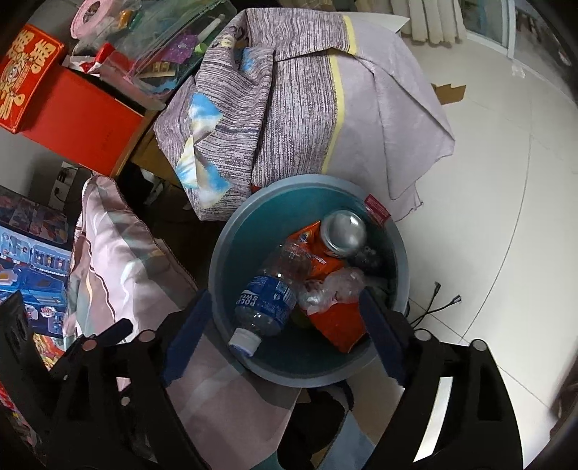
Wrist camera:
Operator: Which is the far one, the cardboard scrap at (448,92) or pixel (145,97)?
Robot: pixel (145,97)
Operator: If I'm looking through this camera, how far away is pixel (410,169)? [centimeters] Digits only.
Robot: 40.2
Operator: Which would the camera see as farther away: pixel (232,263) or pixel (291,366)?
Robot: pixel (232,263)
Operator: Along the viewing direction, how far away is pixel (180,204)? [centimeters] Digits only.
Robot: 64.2
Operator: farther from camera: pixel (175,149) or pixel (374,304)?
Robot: pixel (175,149)
